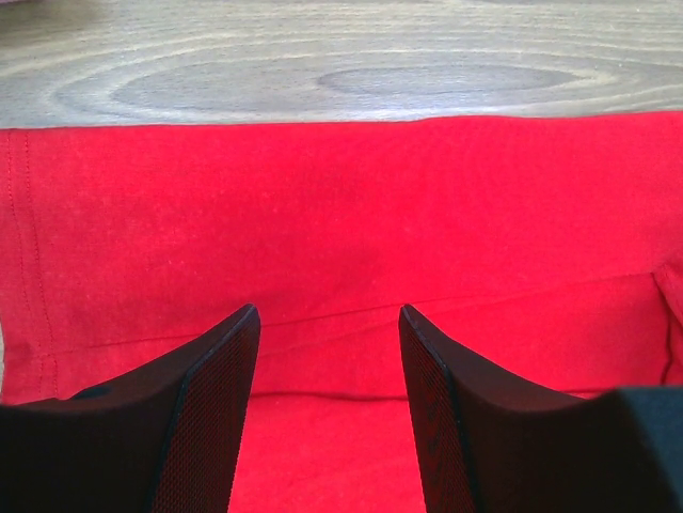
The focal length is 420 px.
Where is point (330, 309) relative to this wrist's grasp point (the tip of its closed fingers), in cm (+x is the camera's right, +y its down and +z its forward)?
(-0.1, 0.7, 7.7)

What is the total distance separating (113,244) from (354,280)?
120mm

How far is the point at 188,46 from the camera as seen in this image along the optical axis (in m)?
0.192

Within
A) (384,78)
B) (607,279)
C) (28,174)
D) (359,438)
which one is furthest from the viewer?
(607,279)

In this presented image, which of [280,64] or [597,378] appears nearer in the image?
[280,64]

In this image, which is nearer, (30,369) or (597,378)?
(30,369)

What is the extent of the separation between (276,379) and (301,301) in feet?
0.145

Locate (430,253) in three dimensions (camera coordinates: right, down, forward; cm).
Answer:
(4.9, -0.4, 23.6)

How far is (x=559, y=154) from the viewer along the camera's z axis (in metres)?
0.248

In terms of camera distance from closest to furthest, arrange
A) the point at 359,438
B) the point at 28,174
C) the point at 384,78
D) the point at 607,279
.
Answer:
1. the point at 28,174
2. the point at 384,78
3. the point at 359,438
4. the point at 607,279

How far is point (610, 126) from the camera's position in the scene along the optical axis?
0.254m

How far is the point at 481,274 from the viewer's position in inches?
9.64

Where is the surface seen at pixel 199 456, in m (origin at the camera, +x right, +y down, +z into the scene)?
(-0.032, 0.042, 0.090)

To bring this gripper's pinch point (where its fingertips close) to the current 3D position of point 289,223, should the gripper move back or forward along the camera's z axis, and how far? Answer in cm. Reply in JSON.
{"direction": "forward", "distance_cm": 6.6}

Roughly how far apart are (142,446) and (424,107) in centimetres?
20.8

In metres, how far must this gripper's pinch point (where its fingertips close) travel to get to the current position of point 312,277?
0.074

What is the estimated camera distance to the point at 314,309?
0.224 metres

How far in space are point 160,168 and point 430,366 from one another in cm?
16.1

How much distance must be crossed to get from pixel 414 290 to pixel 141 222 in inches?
5.74

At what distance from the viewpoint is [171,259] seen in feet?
0.667

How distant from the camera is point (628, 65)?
9.94 inches

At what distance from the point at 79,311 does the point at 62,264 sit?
2.3 cm

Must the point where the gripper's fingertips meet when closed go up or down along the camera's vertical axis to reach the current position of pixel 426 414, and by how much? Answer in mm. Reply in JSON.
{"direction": "down", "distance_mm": 19}

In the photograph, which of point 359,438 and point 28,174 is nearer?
point 28,174

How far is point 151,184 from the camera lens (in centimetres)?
19.6

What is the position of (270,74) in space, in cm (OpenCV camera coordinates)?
(-3.6, -9.1, 20.3)

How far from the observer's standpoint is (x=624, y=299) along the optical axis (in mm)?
273
